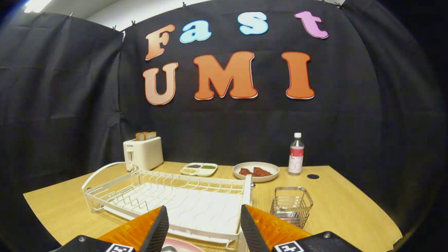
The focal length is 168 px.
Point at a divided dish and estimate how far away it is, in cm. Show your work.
Pixel: (198, 169)
Endpoints: (180, 169), (216, 169)
Span in pixels = 216 − 180 = 36 px
Real span ≈ 15.4 cm
Depth = focal length × real span / span in pixels = 168 × 15.4 / 36 = 71.9 cm
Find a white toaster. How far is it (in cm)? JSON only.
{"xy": [143, 152], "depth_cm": 67.3}
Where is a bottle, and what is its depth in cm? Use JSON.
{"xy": [296, 153], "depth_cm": 56.8}
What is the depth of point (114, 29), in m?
0.947
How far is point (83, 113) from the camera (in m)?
0.874
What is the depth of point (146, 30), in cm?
96.5
